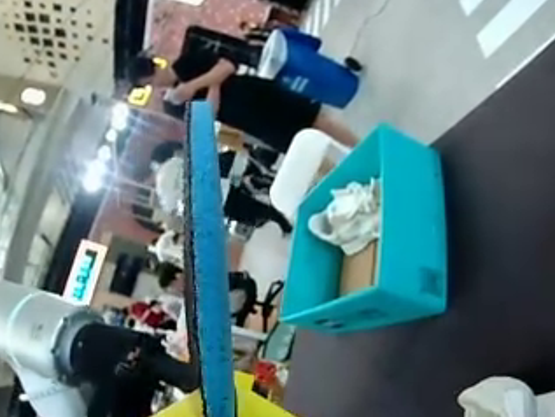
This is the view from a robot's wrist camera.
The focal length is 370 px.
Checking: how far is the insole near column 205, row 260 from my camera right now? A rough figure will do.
9 centimetres.
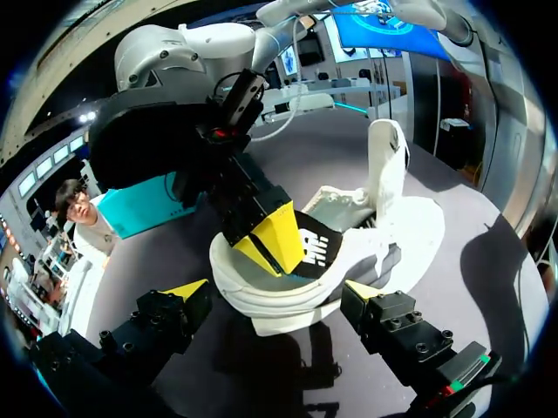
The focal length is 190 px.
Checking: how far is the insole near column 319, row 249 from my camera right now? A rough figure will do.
13 centimetres.
